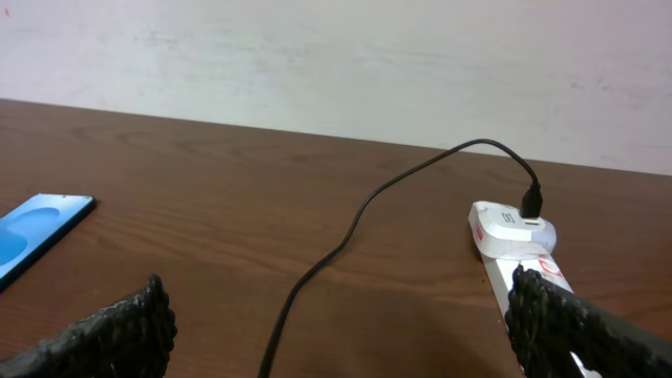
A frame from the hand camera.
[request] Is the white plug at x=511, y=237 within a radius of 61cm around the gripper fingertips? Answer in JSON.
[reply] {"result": true}
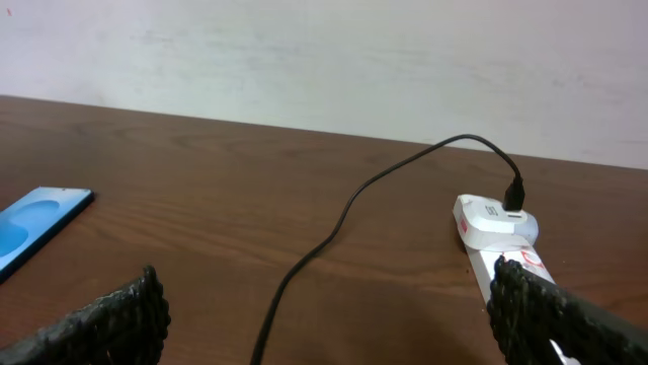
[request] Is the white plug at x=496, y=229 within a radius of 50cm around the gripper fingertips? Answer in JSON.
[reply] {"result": true}
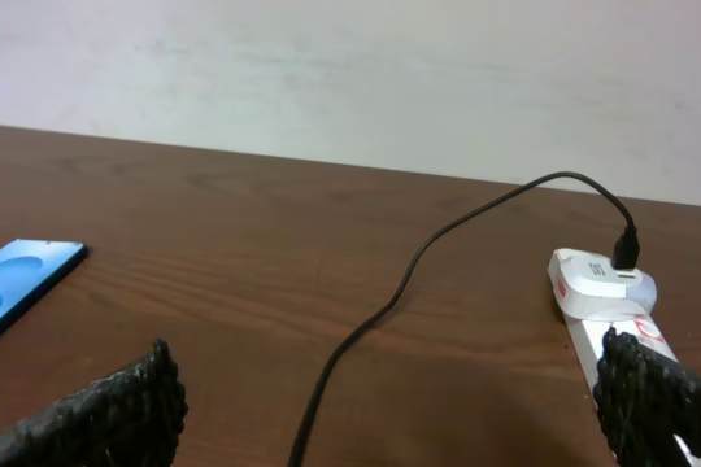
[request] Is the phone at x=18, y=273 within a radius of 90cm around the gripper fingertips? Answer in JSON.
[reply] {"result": true}
